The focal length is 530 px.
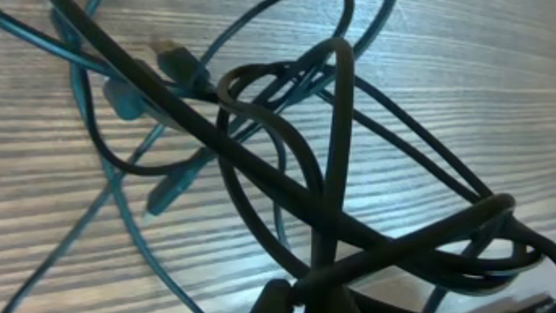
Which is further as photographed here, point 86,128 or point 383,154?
point 383,154

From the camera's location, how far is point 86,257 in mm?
273

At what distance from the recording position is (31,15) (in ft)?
0.73

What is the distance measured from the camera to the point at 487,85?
1.250 ft

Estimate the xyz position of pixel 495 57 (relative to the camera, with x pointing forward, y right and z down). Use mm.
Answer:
(376, 161, -73)

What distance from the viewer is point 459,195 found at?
401 mm

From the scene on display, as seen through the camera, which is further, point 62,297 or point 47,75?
point 62,297

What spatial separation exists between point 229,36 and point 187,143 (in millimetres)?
60

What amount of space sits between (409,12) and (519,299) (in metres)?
0.34

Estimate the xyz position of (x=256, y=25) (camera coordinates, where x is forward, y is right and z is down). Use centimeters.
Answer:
(27.5, -1.1, -6.9)

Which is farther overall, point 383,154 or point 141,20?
point 383,154

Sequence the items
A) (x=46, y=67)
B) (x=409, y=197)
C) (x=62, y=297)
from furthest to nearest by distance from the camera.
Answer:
(x=409, y=197) > (x=62, y=297) > (x=46, y=67)

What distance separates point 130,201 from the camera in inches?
10.78

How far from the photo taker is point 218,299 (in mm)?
324

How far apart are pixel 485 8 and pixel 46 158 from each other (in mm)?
292

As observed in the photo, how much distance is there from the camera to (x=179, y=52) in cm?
25.9

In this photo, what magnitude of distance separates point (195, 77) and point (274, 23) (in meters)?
0.05

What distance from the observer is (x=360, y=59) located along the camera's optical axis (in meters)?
0.32

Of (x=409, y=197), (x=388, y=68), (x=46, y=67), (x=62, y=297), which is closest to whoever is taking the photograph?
(x=46, y=67)

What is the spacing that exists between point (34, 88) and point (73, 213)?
0.210 feet

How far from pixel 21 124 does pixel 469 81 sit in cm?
28.7

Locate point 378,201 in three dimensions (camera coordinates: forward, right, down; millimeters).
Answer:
(364, 70, 31)

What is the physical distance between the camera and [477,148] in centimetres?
40.0
